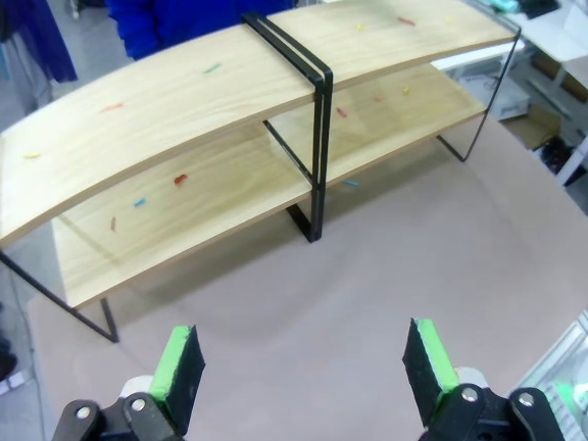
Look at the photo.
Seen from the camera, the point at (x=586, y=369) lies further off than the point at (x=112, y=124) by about 0.224 m.
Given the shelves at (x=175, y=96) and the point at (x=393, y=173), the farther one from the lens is the point at (x=393, y=173).
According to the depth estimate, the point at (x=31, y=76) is 2.028 m from the camera.
